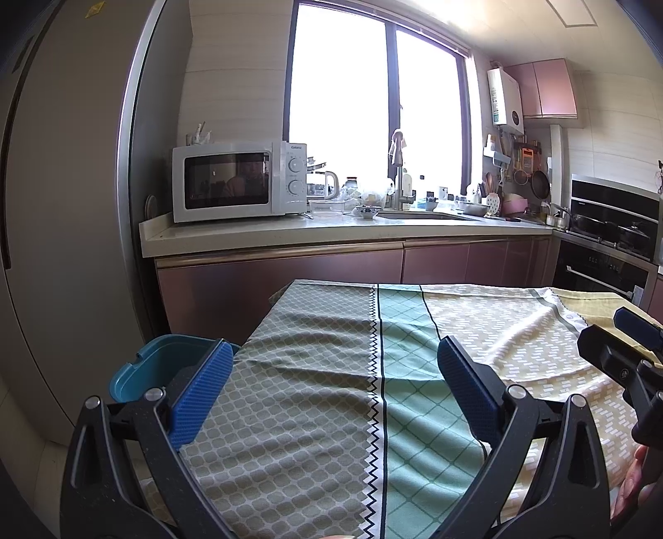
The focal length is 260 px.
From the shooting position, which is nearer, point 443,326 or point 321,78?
point 443,326

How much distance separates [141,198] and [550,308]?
0.979m

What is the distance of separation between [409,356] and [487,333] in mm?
146

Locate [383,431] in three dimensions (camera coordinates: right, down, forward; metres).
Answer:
(0.041, 0.138, 0.181)

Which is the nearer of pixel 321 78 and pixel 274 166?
pixel 274 166

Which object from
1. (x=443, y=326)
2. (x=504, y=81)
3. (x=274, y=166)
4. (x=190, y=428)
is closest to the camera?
(x=190, y=428)

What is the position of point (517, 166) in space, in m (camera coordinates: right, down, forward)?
(1.601, -0.885, 1.686)

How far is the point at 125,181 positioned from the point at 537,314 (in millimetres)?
891

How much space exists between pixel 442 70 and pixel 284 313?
6.912ft

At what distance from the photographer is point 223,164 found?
697 mm

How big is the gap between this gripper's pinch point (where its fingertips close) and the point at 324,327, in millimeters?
222

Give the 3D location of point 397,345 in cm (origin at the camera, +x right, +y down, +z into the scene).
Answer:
(8.0, 9.9, 30.8)

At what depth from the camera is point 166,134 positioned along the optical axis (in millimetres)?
695

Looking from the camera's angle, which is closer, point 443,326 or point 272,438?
point 272,438

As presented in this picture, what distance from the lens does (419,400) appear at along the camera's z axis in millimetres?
215

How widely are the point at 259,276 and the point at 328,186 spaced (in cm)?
67.0

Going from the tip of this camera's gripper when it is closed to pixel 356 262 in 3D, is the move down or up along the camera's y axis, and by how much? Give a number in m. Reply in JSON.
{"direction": "up", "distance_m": 0.051}

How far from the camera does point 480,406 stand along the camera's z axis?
0.067 meters

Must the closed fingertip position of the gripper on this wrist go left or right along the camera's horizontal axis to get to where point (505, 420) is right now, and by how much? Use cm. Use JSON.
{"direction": "right", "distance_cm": 5.3}

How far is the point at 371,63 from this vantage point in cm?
120.9

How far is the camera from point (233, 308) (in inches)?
24.96

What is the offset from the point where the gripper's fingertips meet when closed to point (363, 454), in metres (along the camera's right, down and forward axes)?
(0.023, 0.111, 0.030)

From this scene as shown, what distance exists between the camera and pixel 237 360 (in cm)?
25.9

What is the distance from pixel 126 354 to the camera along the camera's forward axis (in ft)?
1.500

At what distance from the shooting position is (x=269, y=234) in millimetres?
618

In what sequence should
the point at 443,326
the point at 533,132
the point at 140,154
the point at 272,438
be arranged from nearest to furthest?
the point at 272,438 → the point at 443,326 → the point at 140,154 → the point at 533,132

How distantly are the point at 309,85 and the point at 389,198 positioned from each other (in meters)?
0.784
